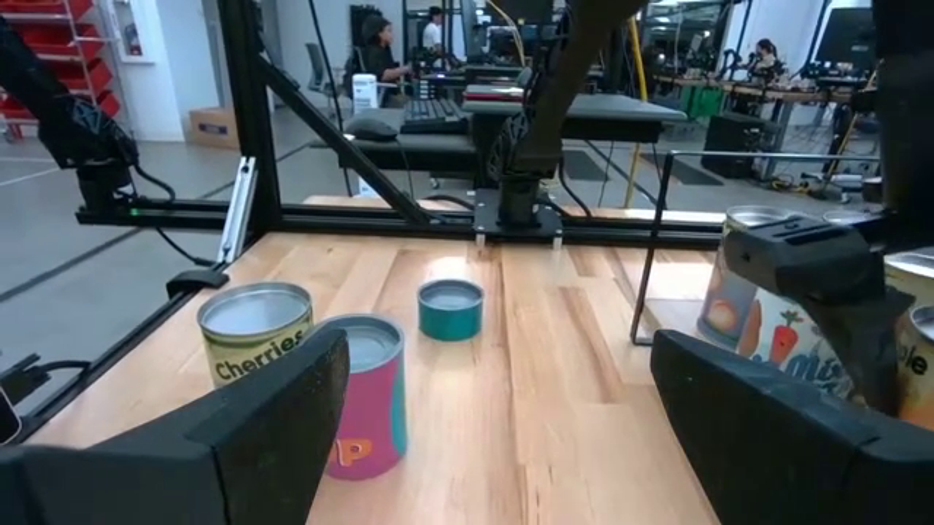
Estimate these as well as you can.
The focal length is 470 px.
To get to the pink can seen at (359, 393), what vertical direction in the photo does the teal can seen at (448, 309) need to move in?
down
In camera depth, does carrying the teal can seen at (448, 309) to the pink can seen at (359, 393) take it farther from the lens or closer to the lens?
closer
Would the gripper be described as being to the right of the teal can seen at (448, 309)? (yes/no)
yes
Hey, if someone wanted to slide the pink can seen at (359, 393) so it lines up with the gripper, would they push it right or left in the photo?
right
